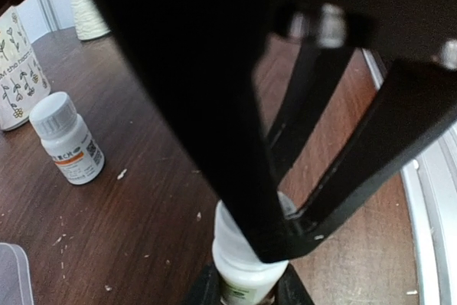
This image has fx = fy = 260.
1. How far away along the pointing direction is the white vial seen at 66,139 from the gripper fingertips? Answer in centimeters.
~5.6 centimeters
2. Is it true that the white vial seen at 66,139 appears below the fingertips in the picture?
no
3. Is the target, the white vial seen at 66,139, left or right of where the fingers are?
left
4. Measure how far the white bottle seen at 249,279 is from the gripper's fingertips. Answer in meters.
~0.022 meters
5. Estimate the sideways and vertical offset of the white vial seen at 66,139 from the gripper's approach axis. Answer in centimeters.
10.6 centimeters left; 3.4 centimeters up
